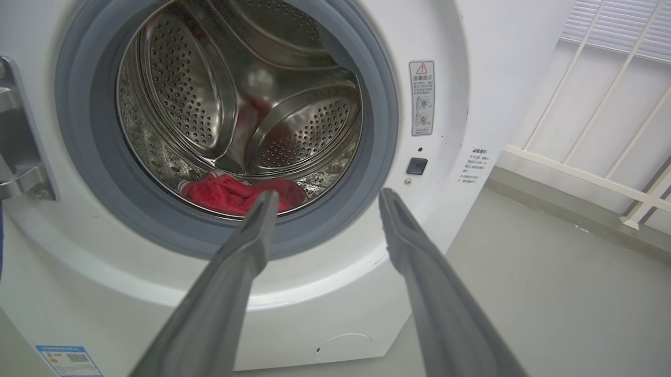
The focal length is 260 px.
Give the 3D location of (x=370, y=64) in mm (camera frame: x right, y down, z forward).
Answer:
(35, -113, 244)

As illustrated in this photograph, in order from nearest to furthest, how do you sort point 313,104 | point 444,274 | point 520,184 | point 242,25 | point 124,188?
point 444,274 → point 124,188 → point 242,25 → point 313,104 → point 520,184

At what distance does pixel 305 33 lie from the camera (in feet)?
1.813

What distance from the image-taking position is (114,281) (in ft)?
1.024

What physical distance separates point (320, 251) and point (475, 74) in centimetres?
28.7

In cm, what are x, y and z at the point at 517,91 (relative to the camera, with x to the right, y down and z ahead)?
(19.7, -9.7, 26.9)

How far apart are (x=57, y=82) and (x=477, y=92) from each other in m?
0.393

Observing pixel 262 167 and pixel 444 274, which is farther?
pixel 262 167

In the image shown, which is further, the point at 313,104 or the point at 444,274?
the point at 313,104

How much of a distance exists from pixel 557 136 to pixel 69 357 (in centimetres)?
225.3

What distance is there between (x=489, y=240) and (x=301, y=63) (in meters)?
1.004

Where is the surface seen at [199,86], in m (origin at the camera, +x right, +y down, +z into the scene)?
(-0.308, -0.221, 0.580)

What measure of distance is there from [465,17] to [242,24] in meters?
0.468

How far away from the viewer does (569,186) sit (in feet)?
5.669

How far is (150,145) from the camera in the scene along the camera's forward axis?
1.764ft

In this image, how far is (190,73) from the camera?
0.566 metres

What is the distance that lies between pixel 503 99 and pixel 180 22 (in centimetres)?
60.2

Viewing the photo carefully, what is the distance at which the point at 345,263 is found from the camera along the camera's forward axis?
1.272ft

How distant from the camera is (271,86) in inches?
23.80

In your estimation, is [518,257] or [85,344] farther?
[518,257]

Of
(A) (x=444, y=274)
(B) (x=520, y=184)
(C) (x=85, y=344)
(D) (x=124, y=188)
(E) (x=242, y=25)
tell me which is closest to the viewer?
(A) (x=444, y=274)

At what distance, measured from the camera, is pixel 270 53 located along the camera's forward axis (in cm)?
56.3

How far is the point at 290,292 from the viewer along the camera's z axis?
15.41 inches
